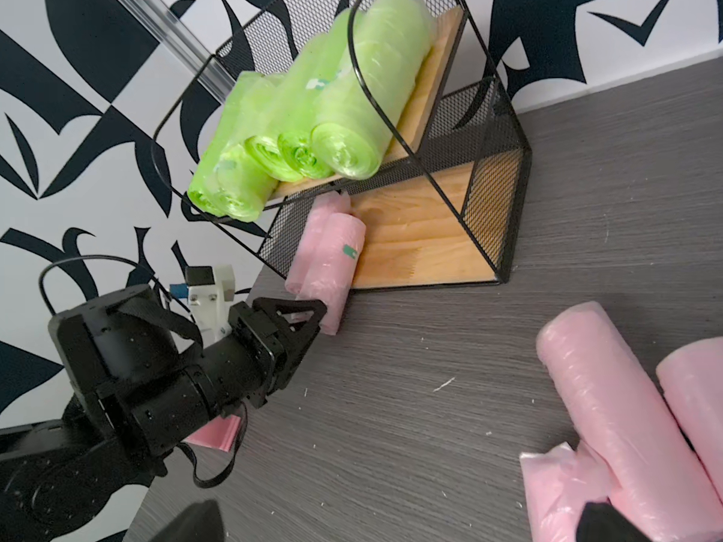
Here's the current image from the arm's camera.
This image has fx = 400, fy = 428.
d(the surface at (375, 444), the surface at (240, 502)) (inches): 7.5
the surface at (482, 436) observed depth (inches): 12.2
estimated 3D distance, the surface at (268, 100) to the surface at (686, 259) (inches): 14.4
distance from the surface at (352, 516) to the surface at (502, 397) (inches): 6.6
depth margin the surface at (240, 502) over the surface at (502, 397) (inches): 5.7
the surface at (686, 259) z distance from camera (inches): 10.8
camera depth of the surface at (352, 516) (inches): 13.9
